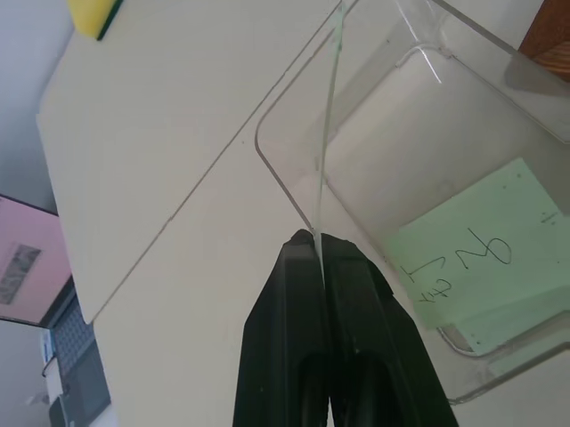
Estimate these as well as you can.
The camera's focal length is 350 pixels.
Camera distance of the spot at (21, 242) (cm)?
About 67.9 cm.
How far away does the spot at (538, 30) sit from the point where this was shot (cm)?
About 15.3 cm.
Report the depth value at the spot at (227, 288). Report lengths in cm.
About 26.7 cm.
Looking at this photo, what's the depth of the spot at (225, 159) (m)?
About 0.285 m.
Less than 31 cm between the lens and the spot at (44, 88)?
No.
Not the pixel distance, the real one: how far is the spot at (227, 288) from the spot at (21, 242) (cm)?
About 62.5 cm.
